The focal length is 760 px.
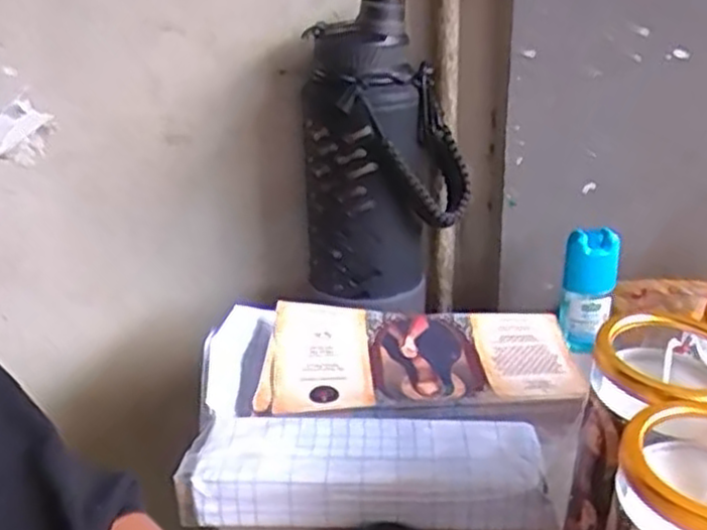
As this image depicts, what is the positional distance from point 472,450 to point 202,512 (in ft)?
0.520

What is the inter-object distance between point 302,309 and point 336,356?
0.054 meters

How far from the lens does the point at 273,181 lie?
66.5cm

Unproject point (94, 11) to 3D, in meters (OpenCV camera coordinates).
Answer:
(-0.204, -0.199, 0.598)

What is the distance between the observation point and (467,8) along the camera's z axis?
58.9 cm

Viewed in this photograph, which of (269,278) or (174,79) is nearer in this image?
(174,79)

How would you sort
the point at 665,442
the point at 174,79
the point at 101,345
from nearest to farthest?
the point at 665,442
the point at 174,79
the point at 101,345

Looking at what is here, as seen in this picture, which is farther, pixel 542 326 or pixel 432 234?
pixel 432 234

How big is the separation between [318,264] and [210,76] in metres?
0.177

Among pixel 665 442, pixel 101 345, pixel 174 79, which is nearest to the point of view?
pixel 665 442

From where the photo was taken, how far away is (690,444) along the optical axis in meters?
0.324

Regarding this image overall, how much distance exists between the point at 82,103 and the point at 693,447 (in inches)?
20.45

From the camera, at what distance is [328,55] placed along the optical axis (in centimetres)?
54.7

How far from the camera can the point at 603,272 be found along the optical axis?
574 mm

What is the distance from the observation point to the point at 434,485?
16.79 inches

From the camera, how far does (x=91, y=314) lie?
2.274 ft

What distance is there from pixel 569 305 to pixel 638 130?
7.07 inches

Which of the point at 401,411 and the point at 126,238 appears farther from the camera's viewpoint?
the point at 126,238

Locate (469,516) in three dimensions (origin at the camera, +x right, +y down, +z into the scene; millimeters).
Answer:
(65, 140, 426)

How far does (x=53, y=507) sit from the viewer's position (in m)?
0.341

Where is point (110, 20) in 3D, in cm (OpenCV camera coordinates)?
(-19.2, -19.3, 60.1)

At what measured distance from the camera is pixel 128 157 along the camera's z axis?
2.121ft

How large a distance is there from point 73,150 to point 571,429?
45.3 centimetres
